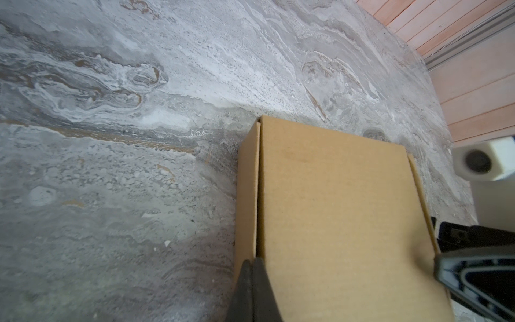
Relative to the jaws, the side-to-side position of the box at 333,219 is 5.4 cm to the right.
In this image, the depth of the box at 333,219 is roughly 12.0 cm.
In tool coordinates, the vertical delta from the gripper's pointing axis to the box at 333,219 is 0.3 cm up.
